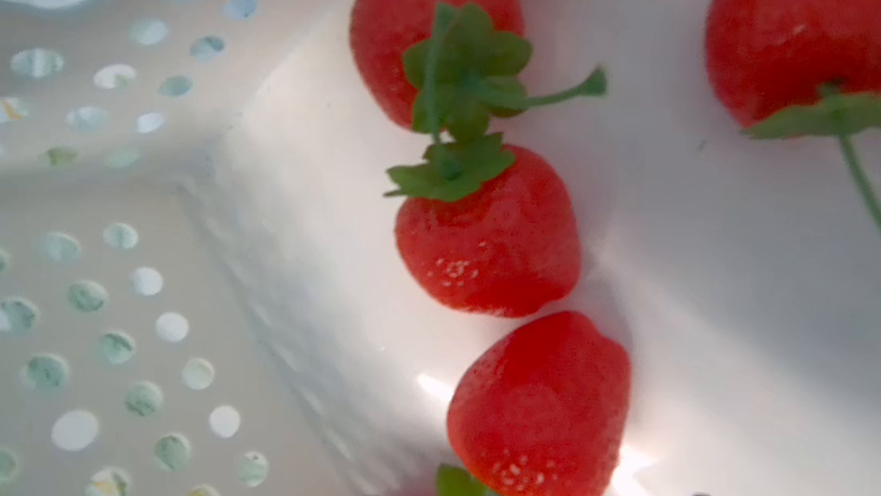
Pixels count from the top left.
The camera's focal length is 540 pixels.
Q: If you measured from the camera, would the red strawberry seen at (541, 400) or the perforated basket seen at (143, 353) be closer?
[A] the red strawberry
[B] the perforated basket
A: A
